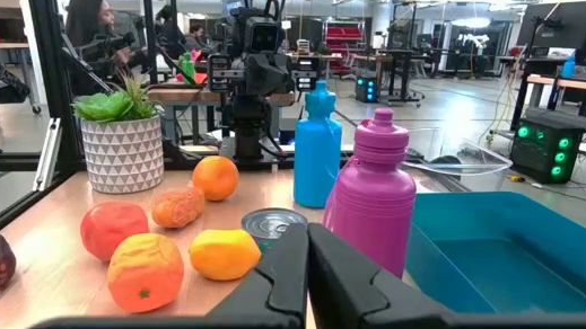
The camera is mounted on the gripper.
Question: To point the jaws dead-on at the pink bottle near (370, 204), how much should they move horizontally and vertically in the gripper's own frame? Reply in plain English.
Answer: Shift 7.3 cm right and 8.0 cm down.

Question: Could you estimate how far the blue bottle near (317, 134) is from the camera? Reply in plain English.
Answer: About 54.7 cm from the camera.

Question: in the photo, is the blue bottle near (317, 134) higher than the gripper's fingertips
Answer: Yes.

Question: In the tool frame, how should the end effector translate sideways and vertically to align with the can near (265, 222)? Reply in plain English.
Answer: You'd move 2.3 cm left and 16.8 cm down.

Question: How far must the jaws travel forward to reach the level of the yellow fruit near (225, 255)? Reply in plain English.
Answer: 23.9 cm forward.

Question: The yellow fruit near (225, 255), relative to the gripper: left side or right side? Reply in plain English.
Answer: Left, as far as I can tell.

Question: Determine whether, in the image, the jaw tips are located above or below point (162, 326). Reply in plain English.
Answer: The jaw tips appear above point (162, 326) in the image.

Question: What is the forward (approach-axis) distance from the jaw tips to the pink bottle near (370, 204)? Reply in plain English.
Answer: 19.4 cm in the pointing direction.

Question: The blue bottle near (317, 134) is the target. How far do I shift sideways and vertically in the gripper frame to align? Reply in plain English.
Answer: You'd move 5.2 cm right and 8.0 cm down.

